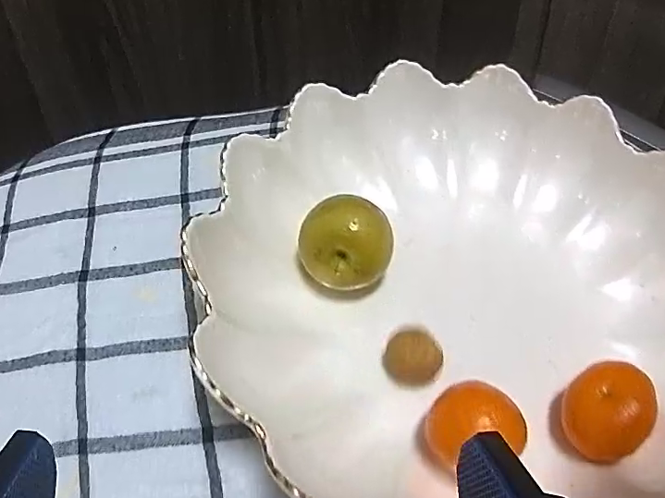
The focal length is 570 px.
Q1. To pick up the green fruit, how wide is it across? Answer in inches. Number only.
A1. 1.9

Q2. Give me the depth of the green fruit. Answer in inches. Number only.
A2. 10.5

